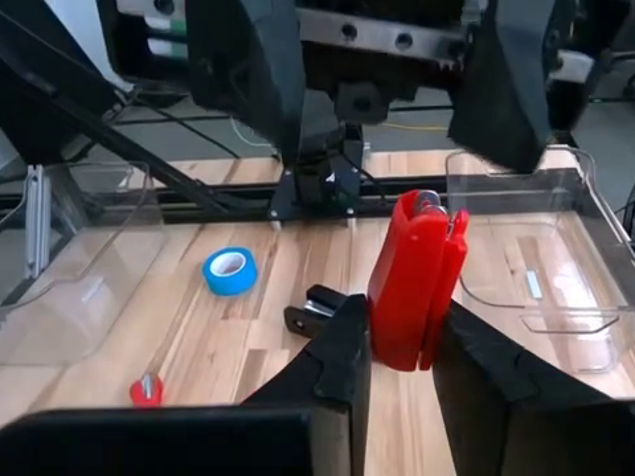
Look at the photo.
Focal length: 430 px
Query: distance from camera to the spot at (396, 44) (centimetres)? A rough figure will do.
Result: The spot at (396, 44) sits about 15 centimetres away.
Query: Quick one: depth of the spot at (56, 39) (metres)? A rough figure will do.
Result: Around 0.62 metres.
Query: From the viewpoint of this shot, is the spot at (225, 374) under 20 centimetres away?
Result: no
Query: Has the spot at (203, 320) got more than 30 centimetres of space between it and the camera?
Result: yes
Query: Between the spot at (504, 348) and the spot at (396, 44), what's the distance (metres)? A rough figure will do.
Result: Approximately 0.12 metres.
